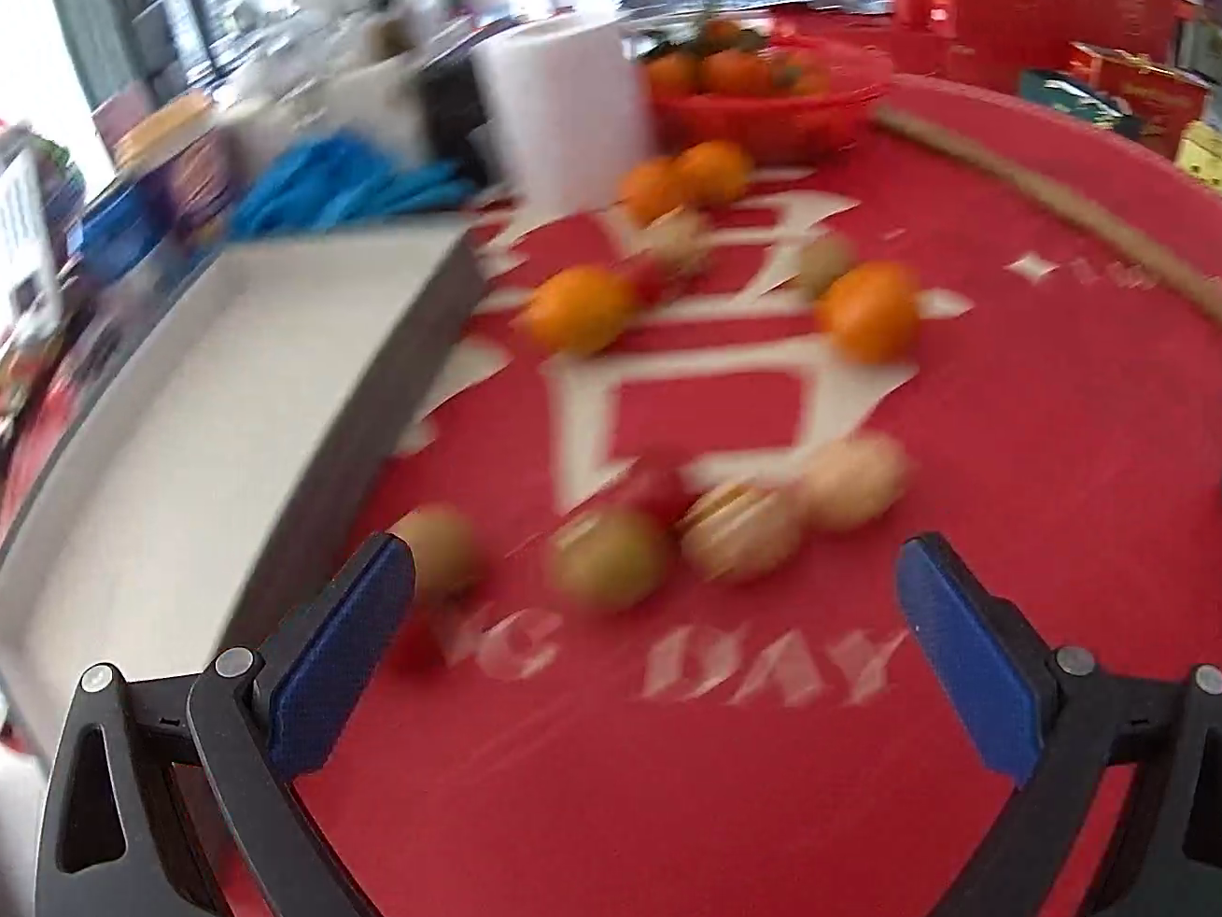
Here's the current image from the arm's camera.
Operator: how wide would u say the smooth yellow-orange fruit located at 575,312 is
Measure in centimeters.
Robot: About 4.1 cm.
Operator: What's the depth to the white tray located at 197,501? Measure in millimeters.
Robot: About 183 mm.
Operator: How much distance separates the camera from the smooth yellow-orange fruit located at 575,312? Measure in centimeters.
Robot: About 19.7 cm.
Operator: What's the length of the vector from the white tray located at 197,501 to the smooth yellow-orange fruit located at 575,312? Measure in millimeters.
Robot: About 184 mm.
